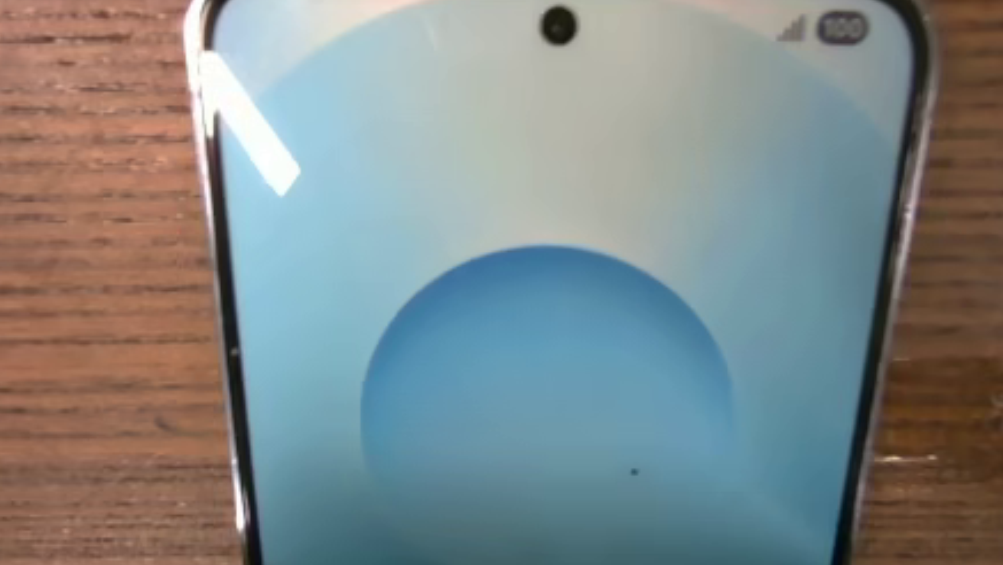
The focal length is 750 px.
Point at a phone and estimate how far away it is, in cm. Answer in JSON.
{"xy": [561, 168], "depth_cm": 7.6}
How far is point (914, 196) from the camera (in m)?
0.08
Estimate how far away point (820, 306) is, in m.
0.08
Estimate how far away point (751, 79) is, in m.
0.07
